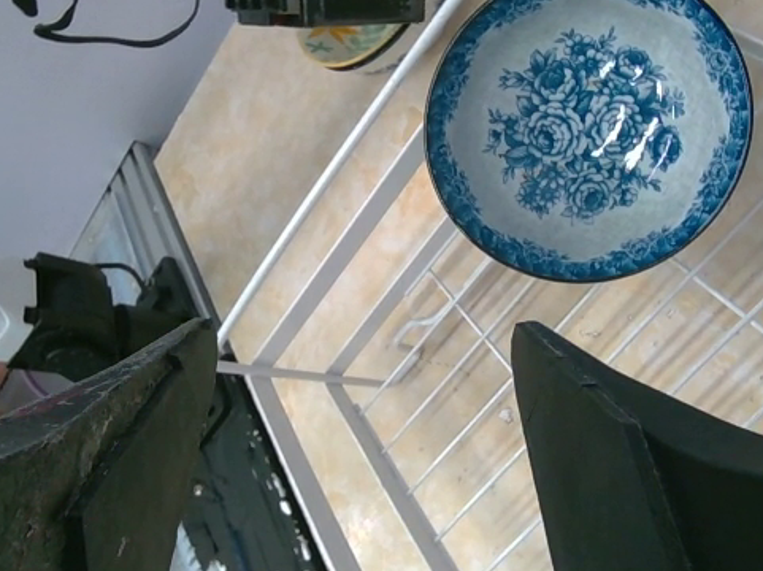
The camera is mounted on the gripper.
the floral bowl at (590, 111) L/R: right
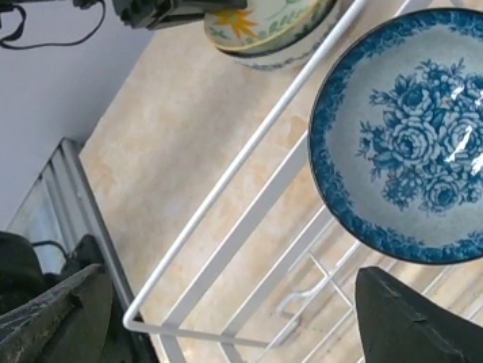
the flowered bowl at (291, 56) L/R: right
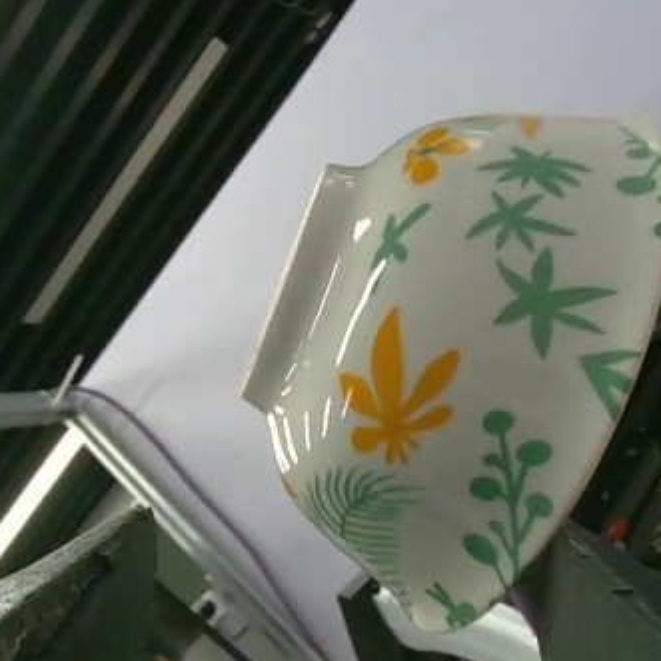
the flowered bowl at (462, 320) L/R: right
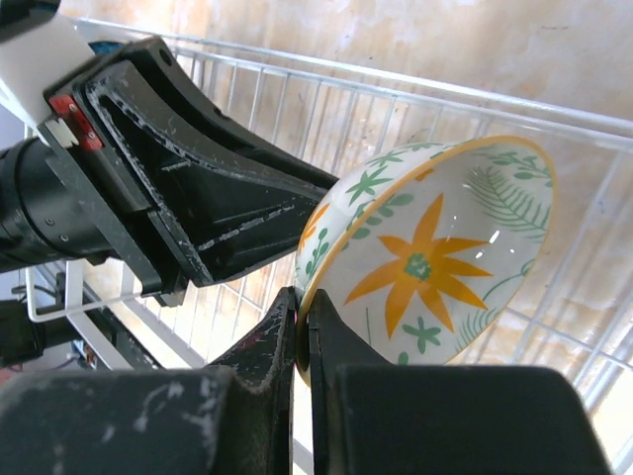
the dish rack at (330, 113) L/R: right
